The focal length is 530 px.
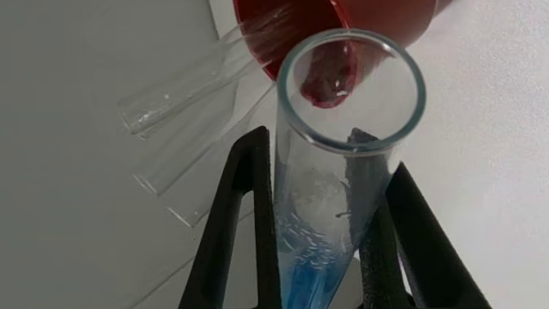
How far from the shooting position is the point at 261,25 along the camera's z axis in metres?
0.283

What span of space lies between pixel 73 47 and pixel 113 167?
119 mm

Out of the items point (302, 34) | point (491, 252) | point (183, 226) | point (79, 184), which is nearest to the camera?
point (302, 34)

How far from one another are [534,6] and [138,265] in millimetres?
443

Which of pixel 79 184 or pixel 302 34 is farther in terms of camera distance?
pixel 79 184

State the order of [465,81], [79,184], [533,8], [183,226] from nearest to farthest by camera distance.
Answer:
[533,8], [465,81], [79,184], [183,226]

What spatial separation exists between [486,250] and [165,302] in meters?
0.372

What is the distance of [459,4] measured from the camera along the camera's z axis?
28.6 cm

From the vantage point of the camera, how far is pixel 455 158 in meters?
0.355

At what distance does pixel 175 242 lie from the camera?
22.77 inches

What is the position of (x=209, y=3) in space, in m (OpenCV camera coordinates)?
(-0.058, -0.135, 0.475)

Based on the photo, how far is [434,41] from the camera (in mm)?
313

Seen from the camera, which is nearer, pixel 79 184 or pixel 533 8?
pixel 533 8

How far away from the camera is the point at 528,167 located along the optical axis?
0.313 metres

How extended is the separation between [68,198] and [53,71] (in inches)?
4.62

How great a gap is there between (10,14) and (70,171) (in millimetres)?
142

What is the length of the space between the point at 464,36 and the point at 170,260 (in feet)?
1.336

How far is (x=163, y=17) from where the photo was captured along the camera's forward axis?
0.449 meters

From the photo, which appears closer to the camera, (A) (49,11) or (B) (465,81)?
(B) (465,81)

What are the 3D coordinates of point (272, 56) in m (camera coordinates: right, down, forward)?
(-0.001, -0.053, 0.287)

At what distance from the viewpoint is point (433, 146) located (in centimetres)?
36.5

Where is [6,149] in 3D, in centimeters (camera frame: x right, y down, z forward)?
(-20.6, -0.4, 40.3)

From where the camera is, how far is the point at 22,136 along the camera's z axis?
16.04 inches
